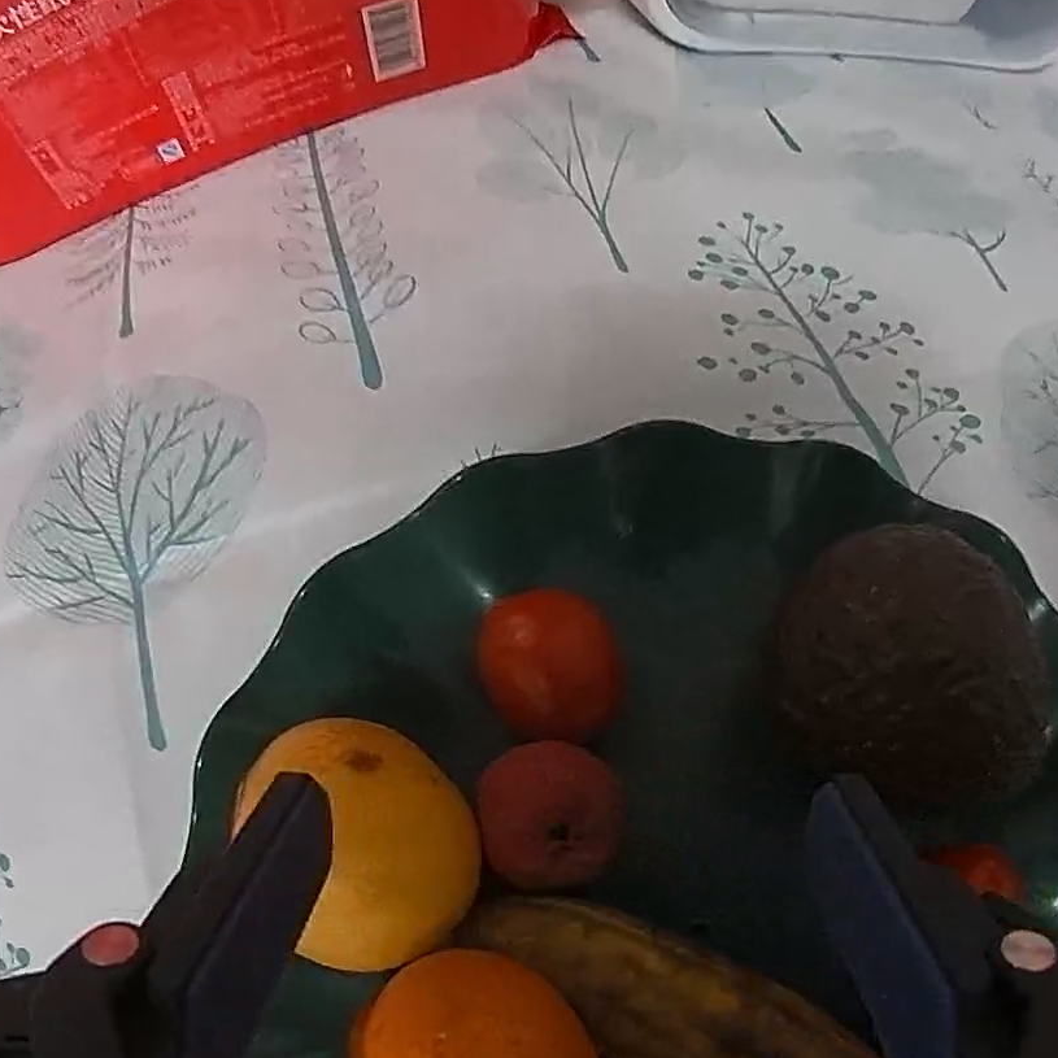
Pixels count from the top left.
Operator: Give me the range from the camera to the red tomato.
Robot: 0.174 metres
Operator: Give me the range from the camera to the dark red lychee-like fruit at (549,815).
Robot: 0.159 metres
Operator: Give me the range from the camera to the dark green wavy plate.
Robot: 0.199 metres
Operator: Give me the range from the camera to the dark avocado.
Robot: 0.145 metres
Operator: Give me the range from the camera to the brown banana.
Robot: 0.133 metres
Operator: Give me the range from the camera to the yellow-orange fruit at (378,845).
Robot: 0.140 metres
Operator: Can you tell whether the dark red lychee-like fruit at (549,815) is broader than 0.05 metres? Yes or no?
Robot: no
